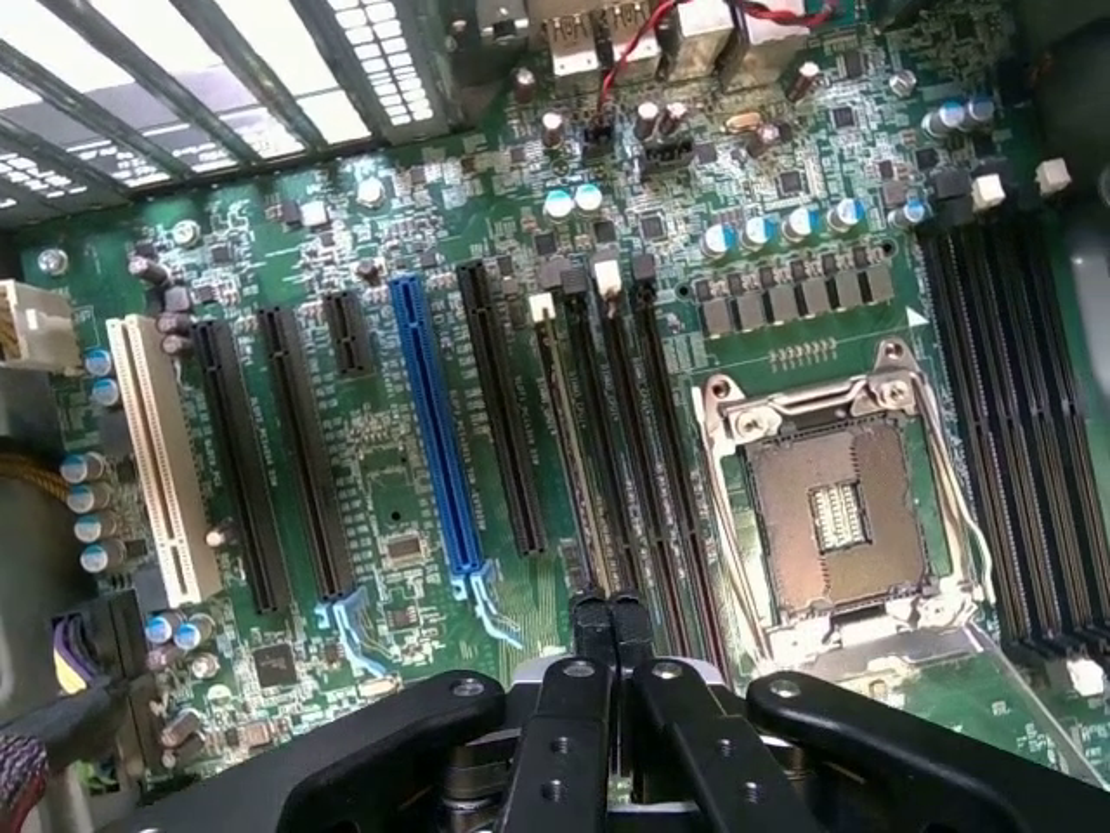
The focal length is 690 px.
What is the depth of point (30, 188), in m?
0.190
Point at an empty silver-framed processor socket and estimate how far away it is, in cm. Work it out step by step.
Location: (842, 511)
Edges: (817, 386), (871, 637)
Size in the image = sqrt((871 - 817)^2 + (637 - 386)^2) = 257 px
Physical size ≈ 8.0 cm
Depth = focal length * physical size / size in the image = 690 * 8.0 / 257 = 21.5 cm
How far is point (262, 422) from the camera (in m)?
0.213
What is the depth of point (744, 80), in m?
0.209
